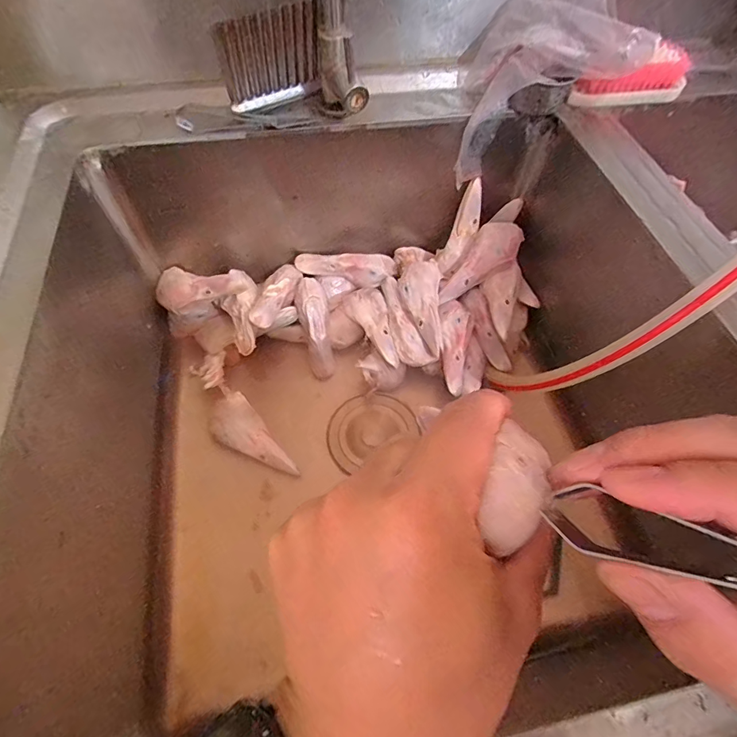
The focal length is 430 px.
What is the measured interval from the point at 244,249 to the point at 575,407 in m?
0.467

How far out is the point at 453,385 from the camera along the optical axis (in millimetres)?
522

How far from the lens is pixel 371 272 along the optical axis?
22.53 inches

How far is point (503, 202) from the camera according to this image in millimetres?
588

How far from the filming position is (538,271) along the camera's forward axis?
56.6 cm

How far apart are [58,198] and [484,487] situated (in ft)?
1.425

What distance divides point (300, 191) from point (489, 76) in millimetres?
245

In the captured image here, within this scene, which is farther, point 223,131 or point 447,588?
point 223,131

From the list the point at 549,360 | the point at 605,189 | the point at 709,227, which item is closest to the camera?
the point at 709,227

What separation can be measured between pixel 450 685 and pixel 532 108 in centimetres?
53.2

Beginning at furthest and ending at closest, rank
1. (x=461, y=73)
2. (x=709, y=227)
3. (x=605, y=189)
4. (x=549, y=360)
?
(x=549, y=360) > (x=461, y=73) > (x=605, y=189) > (x=709, y=227)

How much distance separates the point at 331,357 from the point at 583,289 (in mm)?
318

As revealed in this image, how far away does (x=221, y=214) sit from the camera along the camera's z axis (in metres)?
0.528

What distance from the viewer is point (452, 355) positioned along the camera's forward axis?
1.745ft

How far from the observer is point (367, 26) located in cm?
44.7

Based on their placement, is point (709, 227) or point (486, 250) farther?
point (486, 250)

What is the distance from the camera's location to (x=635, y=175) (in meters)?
0.416

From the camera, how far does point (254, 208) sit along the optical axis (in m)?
0.529

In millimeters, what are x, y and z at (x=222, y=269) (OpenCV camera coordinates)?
(-202, -137, 589)

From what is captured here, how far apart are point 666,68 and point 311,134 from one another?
0.390m

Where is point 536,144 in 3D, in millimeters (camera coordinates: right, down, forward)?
(199, -265, 503)

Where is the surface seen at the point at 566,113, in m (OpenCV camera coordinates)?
(0.220, -0.284, 0.473)

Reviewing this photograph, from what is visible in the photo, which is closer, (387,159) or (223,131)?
(223,131)
